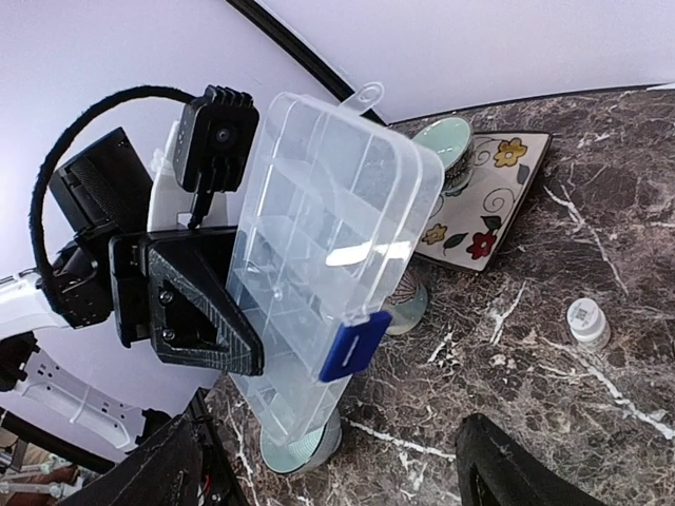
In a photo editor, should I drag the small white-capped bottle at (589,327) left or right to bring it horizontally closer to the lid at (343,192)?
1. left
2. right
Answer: 1. left
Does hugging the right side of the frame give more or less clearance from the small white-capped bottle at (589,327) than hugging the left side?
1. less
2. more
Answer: 1. less
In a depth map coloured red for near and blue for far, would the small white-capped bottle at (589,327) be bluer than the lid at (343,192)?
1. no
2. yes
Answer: 2. yes
